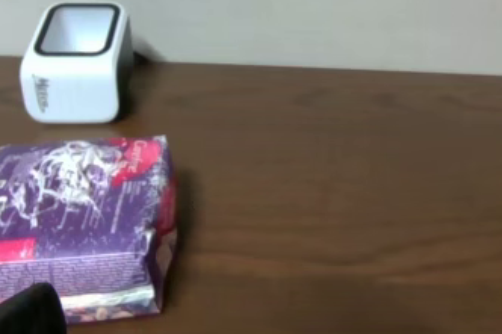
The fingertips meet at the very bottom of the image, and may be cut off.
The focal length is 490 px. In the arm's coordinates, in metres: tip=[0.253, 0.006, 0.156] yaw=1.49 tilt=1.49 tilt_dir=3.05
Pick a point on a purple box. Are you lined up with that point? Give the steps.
Purple box: pixel (65, 224)
Where the gripper would land if lowered straight down: below the picture
Gap right in the picture ≈ -0.125 m
Gap up in the picture ≈ 0.146 m
Picture right, in the arm's axes = (cos(yaw), sin(yaw)) = (cos(1.49), sin(1.49)) = (0.081, 0.997)
Picture up, in the arm's axes = (-sin(yaw), cos(yaw)) = (-0.997, 0.081)
Move = gap right · picture right + gap up · picture up = -0.125 · (0.081, 0.997) + 0.146 · (-0.997, 0.081) = (-0.156, -0.113) m
Goal = tip + move = (0.253, 0.006) + (-0.156, -0.113) = (0.097, -0.107) m
Distance to move = √((-0.156)² + (-0.113)²) = 0.193 m
Lined up (within 0.02 m)? 0.193 ≥ 0.02, so no
